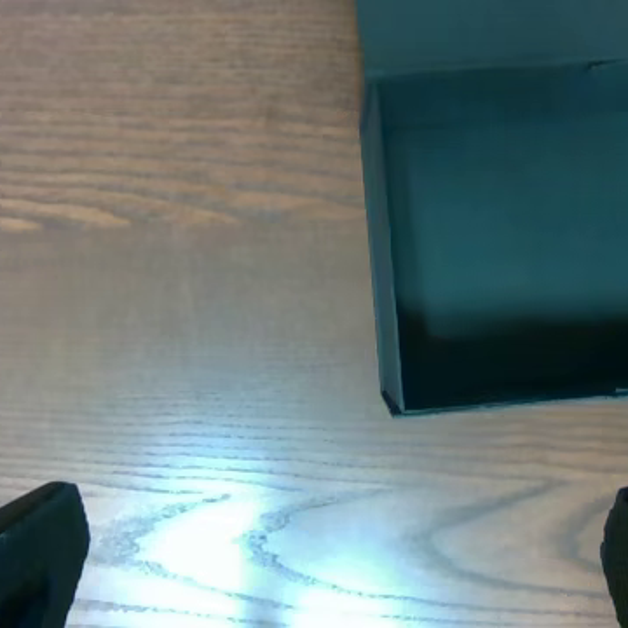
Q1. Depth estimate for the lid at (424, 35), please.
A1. 30.8 cm

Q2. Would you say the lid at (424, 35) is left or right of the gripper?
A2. Right

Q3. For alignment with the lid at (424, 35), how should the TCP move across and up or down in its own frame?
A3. 4.6 cm right and 7.3 cm up

